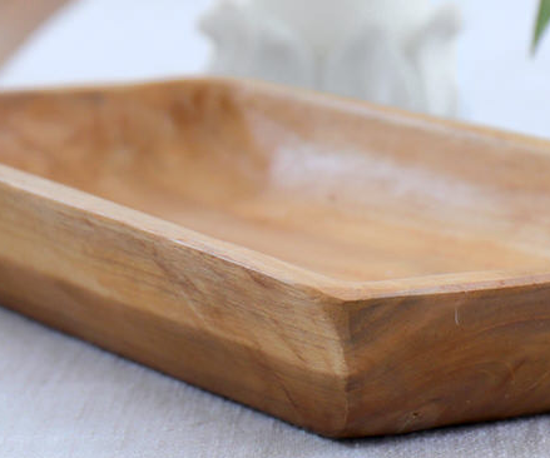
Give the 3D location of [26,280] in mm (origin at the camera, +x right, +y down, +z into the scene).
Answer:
(-76, 16, 472)

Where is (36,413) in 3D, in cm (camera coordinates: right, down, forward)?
(-7, 5, 43)

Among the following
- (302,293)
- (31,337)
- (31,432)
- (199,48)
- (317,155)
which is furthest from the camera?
(199,48)

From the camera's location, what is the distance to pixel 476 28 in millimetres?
1043

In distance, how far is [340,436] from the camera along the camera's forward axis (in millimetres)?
395

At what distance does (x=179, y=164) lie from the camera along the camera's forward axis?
611 mm

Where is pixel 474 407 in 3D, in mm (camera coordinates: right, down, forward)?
(52, 46, 392)

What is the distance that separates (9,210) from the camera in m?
0.45

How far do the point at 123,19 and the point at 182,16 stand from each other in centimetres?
4

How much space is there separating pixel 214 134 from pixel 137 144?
0.03m

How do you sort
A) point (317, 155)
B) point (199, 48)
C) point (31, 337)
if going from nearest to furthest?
point (31, 337) < point (317, 155) < point (199, 48)

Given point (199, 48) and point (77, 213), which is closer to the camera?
point (77, 213)

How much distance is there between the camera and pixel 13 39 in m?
1.05

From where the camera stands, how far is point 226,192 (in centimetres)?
59

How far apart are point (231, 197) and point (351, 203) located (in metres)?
0.06

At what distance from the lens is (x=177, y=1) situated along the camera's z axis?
3.82 ft

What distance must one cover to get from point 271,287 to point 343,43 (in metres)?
0.39

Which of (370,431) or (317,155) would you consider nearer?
(370,431)

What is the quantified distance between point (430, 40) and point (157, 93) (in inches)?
6.3

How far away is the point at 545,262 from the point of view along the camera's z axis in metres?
0.47

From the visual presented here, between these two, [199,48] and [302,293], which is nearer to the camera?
[302,293]

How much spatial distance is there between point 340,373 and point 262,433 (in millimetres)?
58

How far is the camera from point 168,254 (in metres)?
0.39
